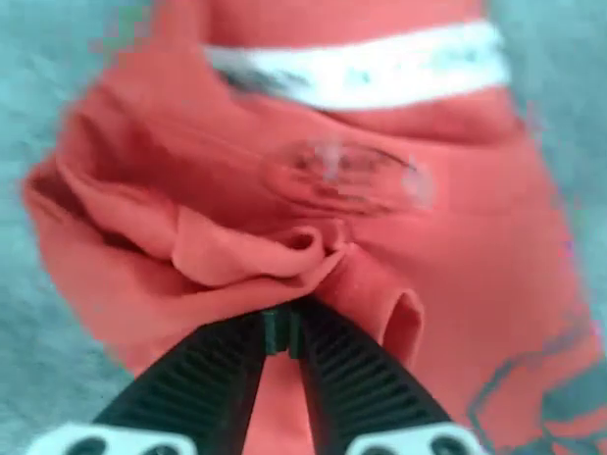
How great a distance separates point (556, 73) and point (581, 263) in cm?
5.2

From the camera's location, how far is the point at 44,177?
109 millimetres

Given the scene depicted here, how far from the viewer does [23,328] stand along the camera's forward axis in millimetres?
139

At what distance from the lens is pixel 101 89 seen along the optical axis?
0.324 ft

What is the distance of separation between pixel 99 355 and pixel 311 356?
0.08 m

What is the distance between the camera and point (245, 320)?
0.377 feet

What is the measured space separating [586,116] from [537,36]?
22mm

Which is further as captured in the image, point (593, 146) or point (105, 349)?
point (105, 349)

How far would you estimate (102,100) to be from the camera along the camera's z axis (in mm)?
99

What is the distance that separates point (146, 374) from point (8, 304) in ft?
0.23

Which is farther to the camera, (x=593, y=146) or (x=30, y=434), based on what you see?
(x=30, y=434)

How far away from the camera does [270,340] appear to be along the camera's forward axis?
12.0cm

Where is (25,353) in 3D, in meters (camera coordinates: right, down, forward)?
(-0.088, 0.040, 0.144)

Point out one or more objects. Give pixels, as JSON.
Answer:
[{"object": "white neck label", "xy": [356, 73]}]

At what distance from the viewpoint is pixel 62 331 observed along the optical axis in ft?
0.46

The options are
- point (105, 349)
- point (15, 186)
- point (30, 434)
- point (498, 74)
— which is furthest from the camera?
point (30, 434)

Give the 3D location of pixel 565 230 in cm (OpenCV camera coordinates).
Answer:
(6.6, 0.1, 11.0)

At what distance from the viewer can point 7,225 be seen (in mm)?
121
